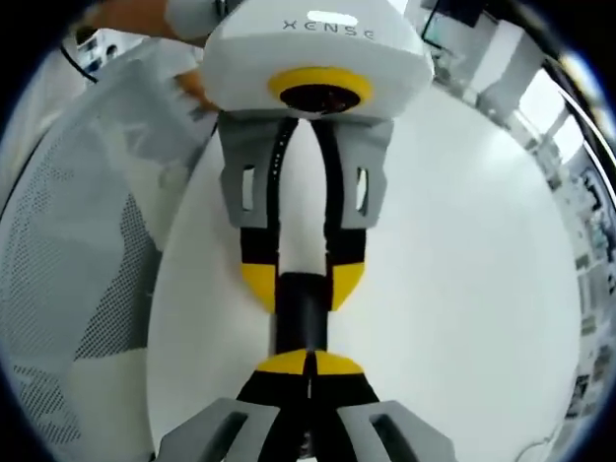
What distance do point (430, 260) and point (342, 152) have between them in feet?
0.495

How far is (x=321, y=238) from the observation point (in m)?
0.182

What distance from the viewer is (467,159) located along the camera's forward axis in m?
0.286

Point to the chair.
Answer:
[69,272]

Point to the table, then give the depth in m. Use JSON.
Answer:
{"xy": [463, 292], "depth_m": 0.171}

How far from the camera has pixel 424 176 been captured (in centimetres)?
23.7

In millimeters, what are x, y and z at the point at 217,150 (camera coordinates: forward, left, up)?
(223, 109, 100)

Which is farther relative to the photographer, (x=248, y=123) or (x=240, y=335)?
(x=240, y=335)

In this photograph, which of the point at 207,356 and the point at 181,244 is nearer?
the point at 207,356

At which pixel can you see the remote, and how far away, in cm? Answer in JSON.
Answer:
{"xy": [304, 316], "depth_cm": 13.6}

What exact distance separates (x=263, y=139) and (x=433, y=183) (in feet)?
0.762

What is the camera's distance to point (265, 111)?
3.15 inches

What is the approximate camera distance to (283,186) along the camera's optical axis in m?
0.204

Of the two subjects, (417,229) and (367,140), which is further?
(417,229)

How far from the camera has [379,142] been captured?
0.099m

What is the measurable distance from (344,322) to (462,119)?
23.08 inches

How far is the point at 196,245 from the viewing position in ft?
0.551

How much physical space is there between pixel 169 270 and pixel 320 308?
0.447ft

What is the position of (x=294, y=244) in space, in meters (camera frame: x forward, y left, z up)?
(0.177, 0.012, -0.012)

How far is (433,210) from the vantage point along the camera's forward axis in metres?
0.213
